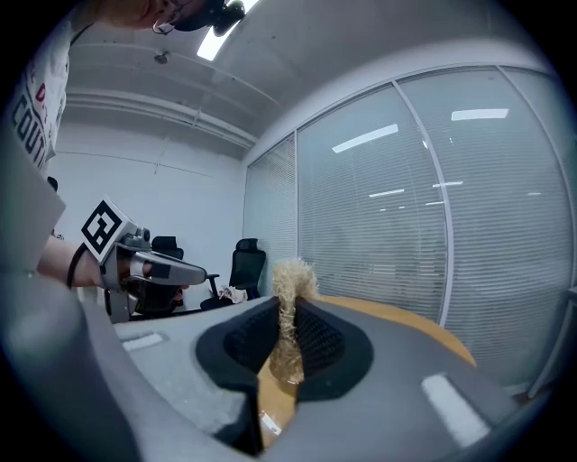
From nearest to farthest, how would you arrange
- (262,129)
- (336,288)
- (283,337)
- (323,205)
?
(283,337) < (336,288) < (323,205) < (262,129)

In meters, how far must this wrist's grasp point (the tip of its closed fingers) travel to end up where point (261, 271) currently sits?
1.675

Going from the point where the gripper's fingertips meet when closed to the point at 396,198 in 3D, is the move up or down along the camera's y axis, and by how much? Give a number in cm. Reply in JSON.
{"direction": "up", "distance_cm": 24.0}

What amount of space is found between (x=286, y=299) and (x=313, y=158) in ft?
4.494

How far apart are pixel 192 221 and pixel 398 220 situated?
7.623 ft

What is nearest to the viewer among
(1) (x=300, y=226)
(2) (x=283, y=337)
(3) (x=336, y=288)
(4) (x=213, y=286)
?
(2) (x=283, y=337)

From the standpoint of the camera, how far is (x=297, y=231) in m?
1.279

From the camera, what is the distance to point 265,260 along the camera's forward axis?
1.630 meters

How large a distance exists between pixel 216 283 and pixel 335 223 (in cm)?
191.7

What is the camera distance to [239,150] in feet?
7.755

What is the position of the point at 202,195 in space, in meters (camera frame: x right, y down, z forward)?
(-1.344, -0.519, 1.869)

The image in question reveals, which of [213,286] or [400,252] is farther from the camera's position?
[213,286]

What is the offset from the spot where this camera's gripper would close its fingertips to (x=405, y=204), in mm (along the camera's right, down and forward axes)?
(709, -202, 567)

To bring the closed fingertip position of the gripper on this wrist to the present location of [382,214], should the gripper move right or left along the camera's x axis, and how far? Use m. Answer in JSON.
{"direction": "right", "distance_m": 0.606}

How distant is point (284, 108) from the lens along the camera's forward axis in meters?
1.643

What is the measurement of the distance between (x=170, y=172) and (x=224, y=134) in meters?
1.010

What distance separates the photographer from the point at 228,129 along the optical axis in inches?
68.73

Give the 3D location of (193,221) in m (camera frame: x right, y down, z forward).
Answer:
(-1.402, -0.108, 1.752)

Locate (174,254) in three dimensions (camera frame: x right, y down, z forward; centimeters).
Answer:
(-147.8, 33.5, 143.3)

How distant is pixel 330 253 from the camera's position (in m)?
1.026

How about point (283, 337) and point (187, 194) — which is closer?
point (283, 337)

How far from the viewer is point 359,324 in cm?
6.4

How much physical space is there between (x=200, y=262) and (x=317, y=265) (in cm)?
168.2

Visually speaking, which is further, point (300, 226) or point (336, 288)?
point (300, 226)

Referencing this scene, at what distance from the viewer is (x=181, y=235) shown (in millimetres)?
1632

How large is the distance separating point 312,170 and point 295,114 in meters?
0.981

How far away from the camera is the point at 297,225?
4.232 feet
